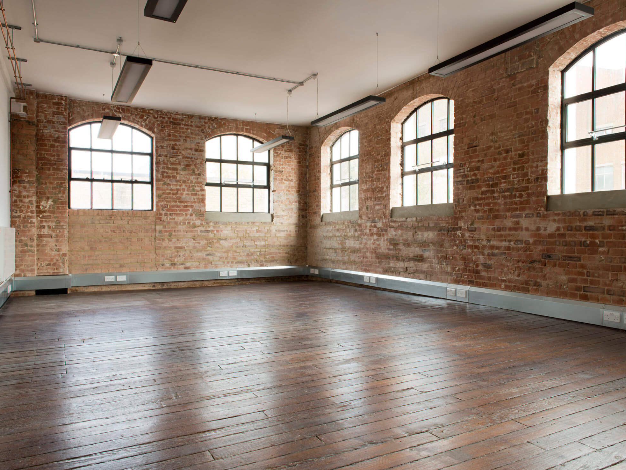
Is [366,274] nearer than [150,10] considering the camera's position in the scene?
No

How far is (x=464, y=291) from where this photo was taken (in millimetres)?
6774

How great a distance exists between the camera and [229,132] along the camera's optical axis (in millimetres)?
10507

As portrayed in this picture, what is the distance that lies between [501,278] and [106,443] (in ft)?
18.2

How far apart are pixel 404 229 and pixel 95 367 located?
5.79 meters

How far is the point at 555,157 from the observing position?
5.67m

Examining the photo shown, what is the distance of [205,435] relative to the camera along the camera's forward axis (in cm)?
242

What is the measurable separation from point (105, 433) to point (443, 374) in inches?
95.3

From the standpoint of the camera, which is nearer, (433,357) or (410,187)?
(433,357)

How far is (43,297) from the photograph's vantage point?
8169 mm

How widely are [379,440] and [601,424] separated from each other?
4.47ft

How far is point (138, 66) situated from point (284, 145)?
6278 millimetres

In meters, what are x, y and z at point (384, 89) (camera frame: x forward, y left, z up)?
(8.52, -1.45, 2.92)

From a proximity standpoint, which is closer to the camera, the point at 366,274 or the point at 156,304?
the point at 156,304

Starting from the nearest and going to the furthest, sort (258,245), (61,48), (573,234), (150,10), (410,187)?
(150,10), (573,234), (61,48), (410,187), (258,245)

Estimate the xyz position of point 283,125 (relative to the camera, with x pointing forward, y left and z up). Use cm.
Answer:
(1117, 77, 287)

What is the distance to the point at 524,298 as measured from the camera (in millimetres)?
5830

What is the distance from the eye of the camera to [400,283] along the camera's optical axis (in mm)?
8042

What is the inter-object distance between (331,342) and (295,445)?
2201 millimetres

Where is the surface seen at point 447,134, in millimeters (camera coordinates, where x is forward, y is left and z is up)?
(7456, -2382, 1771)

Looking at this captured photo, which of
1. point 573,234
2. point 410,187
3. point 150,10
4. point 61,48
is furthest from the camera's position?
point 410,187

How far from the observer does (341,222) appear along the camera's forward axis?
10.0 metres

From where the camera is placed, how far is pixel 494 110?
6382mm
